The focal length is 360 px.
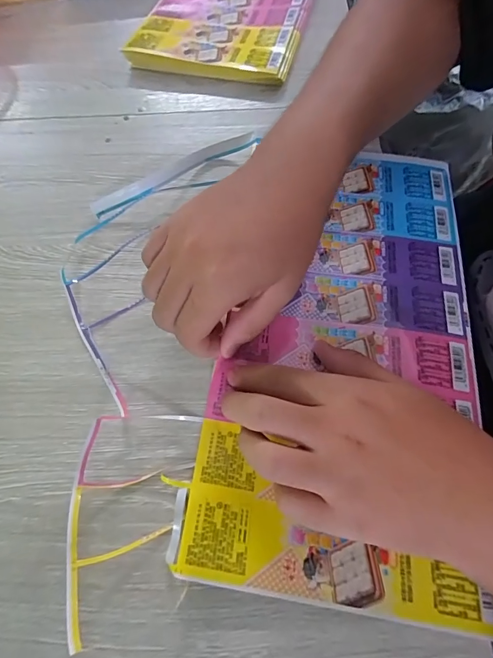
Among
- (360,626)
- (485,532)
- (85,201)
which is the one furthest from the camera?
(85,201)

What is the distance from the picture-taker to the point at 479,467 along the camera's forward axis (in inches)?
7.32

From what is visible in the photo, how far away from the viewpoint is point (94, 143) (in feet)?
1.096

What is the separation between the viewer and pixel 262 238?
7.60 inches

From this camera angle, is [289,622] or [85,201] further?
[85,201]

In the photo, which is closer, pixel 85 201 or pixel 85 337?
pixel 85 337

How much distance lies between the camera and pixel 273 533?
214mm

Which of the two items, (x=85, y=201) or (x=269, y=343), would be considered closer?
(x=269, y=343)

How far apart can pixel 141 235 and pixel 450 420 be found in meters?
0.250

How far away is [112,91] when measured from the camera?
0.363 metres

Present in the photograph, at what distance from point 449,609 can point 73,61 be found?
23.04 inches

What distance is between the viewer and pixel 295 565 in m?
0.210

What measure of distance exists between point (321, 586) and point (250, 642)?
4.7 cm

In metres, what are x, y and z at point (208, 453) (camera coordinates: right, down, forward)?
(-0.025, 0.074, 0.230)

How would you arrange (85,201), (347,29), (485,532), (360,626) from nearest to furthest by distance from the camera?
(485,532) → (360,626) → (347,29) → (85,201)

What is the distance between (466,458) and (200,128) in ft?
1.096

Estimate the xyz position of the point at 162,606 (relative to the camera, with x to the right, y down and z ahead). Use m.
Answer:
(-0.048, 0.149, 0.208)

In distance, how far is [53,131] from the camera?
34.1 centimetres

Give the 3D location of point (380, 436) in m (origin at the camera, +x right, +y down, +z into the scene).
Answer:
(0.066, 0.051, 0.191)

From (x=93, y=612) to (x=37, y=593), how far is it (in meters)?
0.034

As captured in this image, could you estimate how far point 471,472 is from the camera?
0.185 metres

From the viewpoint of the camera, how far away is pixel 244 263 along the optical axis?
189mm

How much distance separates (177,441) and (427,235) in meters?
0.246
